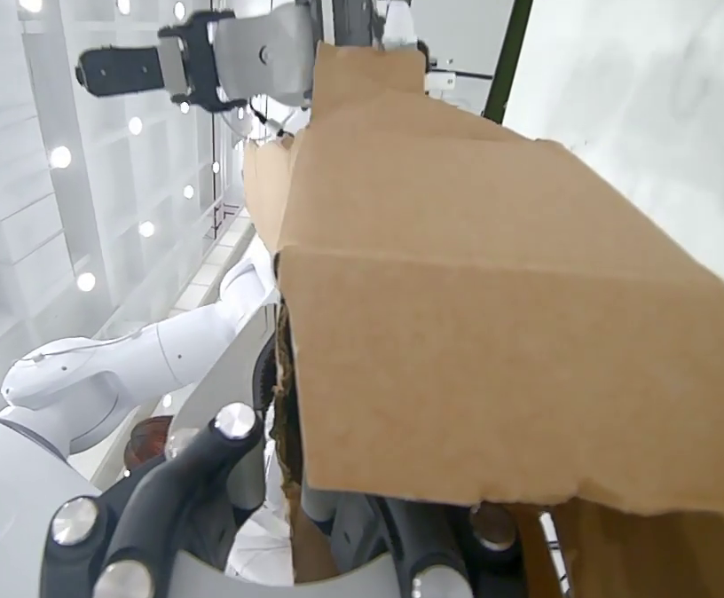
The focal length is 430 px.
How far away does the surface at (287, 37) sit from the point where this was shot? ~19.8 cm
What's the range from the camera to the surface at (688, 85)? ~25.1 cm
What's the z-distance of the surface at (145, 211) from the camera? ~521.4 cm
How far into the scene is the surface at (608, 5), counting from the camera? ~33.3 cm
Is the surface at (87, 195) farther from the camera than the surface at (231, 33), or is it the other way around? The surface at (87, 195)
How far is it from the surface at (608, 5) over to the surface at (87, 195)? ~508.9 cm
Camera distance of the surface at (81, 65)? ~16.6 cm
